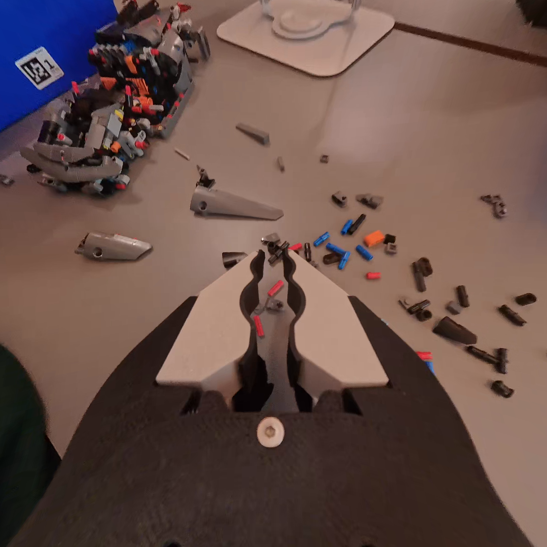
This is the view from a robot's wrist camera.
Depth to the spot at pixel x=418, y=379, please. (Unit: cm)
around 6.4 centimetres
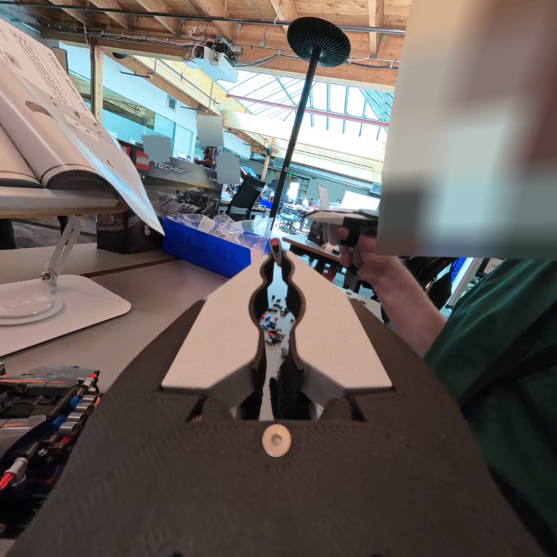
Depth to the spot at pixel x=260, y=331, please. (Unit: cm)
around 8.0 centimetres
